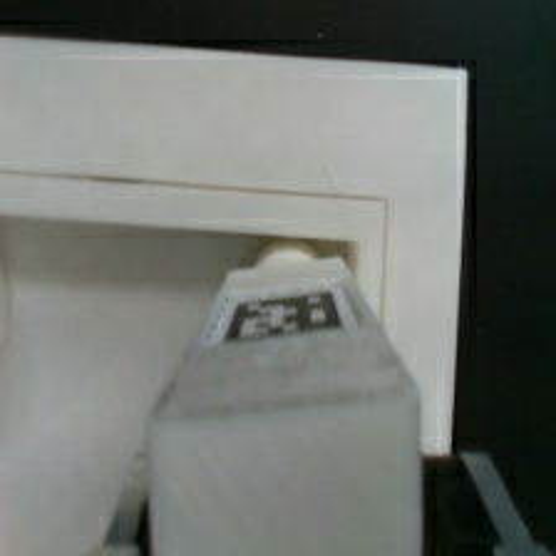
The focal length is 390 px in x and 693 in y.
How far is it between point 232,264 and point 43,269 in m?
0.07

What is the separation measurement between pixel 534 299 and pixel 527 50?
4.8 centimetres

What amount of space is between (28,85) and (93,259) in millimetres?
39

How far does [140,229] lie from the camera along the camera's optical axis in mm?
136

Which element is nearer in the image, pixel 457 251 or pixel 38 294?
pixel 457 251

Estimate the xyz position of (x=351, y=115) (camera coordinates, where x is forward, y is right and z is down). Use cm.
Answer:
(10.7, 1.9, -2.4)

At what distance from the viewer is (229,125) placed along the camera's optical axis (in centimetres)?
10.7

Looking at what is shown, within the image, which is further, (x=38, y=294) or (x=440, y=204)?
(x=38, y=294)

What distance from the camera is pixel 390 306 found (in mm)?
110

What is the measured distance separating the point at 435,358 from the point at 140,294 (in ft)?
0.32

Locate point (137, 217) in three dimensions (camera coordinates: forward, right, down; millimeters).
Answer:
(109, -40, -9)

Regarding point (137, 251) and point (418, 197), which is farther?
point (137, 251)

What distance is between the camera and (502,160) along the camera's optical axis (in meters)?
0.14

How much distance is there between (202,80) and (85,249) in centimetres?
6.1

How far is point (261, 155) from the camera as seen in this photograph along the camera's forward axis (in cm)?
10.8

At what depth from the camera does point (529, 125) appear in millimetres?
134

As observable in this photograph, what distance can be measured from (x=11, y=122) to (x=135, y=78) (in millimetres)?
36

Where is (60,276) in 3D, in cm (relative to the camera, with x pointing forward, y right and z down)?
(13.7, -7.7, 0.1)

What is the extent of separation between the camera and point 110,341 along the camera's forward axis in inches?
5.47

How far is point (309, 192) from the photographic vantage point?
0.355ft

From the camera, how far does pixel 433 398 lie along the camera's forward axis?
11.1 centimetres
